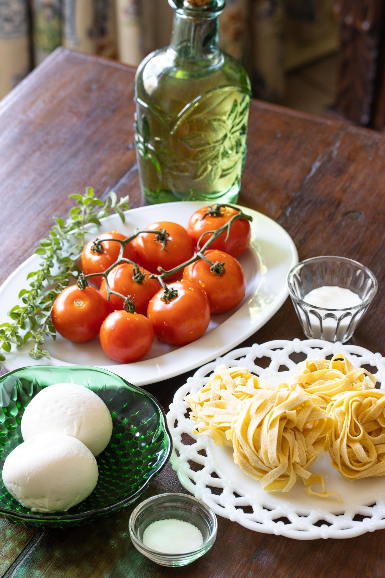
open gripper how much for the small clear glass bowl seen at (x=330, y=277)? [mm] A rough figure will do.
65
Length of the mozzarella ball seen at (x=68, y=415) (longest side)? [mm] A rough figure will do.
53
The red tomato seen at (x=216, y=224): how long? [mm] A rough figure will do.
51
